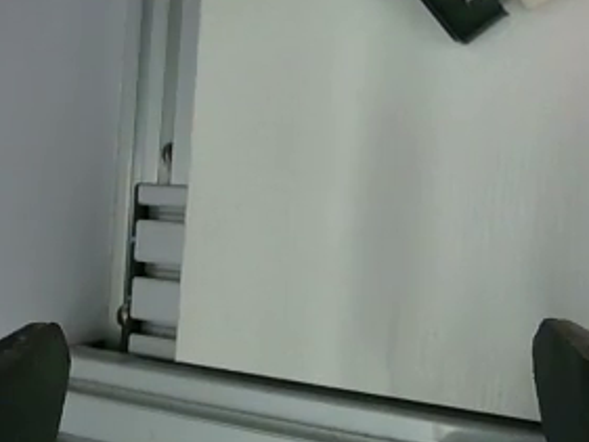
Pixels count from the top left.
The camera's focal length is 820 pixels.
Prompt: Distance of pixel column 250, row 101 from the lens in centimeters?
Response: 37.9 centimeters

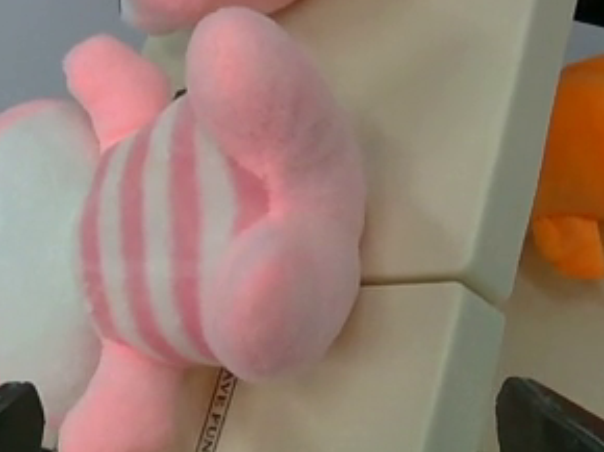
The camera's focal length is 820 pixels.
Prompt: Distance of pixel column 419, row 17 from the lens in centimeters?
Response: 29.5 centimeters

